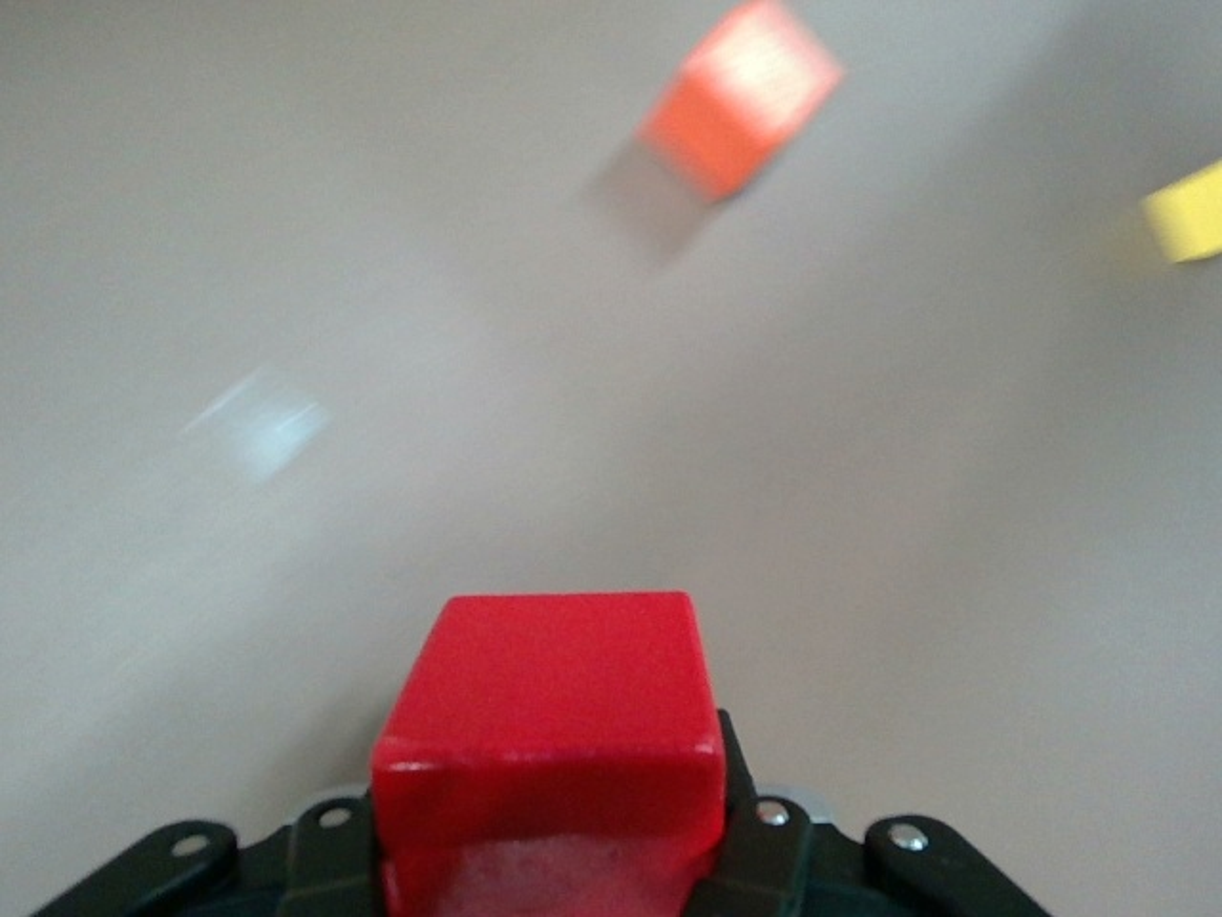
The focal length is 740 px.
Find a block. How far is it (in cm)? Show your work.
Pixel: (757, 77)
Opposite edges: (692, 55), (785, 140)
Size in pixels = √((785 - 692)² + (140 - 55)²) = 126 px
Actual size ≈ 5.0 cm
Depth = focal length × actual size / size in pixels = 740 × 5.0 / 126 = 29.4 cm
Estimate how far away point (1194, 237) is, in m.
0.46
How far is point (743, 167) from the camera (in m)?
0.32
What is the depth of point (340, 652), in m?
0.24
